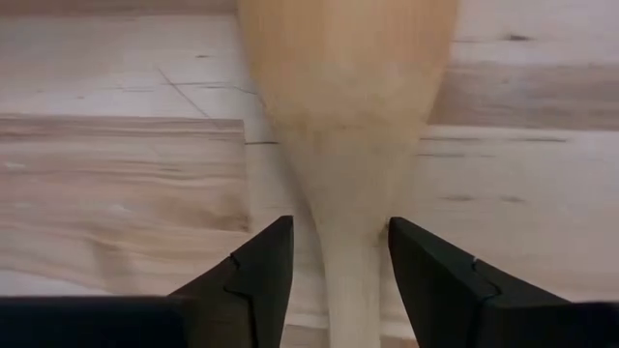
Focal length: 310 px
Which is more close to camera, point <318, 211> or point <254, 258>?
point <254, 258>
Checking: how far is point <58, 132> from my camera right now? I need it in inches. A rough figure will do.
5
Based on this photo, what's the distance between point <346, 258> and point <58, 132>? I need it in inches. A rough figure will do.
5
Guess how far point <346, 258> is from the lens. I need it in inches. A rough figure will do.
4
